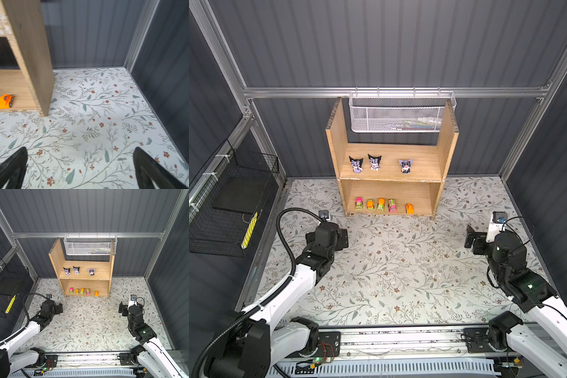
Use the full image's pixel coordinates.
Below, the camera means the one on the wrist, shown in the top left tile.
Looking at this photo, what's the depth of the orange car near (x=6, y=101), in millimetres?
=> About 285 millimetres from the camera.
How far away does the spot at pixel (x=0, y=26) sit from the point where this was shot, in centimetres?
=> 15.8 centimetres.
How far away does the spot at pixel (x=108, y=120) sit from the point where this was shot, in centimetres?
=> About 39.4 centimetres.
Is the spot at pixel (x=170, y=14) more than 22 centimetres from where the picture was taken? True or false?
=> True
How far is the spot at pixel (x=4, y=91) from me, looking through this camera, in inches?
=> About 13.3 inches from the camera.
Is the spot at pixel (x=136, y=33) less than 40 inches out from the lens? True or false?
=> True
